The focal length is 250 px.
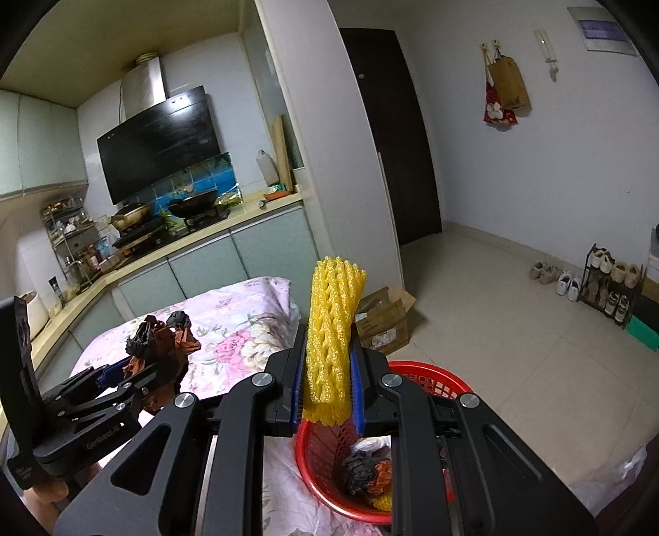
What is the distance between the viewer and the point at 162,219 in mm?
1398

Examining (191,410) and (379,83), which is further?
(379,83)

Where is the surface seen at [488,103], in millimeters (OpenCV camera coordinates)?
(1054, -1090, 1127)

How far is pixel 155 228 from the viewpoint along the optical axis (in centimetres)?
122.6

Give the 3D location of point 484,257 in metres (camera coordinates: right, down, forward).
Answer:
(1.174, -0.098, 1.634)

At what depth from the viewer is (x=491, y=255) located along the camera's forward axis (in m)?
1.619

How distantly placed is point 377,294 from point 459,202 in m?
1.404

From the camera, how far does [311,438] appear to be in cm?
24.3

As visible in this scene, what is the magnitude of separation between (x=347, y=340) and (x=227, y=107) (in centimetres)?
182.2

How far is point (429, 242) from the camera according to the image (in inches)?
82.46

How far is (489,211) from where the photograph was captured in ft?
5.520

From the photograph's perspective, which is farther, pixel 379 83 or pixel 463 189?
pixel 463 189

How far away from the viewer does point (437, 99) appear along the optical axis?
62.51 inches

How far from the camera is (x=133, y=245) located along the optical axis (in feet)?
3.508

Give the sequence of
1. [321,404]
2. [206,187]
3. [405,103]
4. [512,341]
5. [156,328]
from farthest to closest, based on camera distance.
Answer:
[405,103], [206,187], [512,341], [156,328], [321,404]

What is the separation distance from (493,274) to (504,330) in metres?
0.544

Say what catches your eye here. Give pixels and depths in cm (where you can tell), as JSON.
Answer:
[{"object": "shoe rack", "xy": [610, 284]}, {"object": "cardboard box", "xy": [384, 317], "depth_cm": 107.0}, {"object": "bag", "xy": [158, 339], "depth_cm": 15.1}, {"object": "yellow foam net", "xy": [333, 329]}, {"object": "red basket", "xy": [428, 377], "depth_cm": 27.8}]

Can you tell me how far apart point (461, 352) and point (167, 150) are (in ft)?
6.562
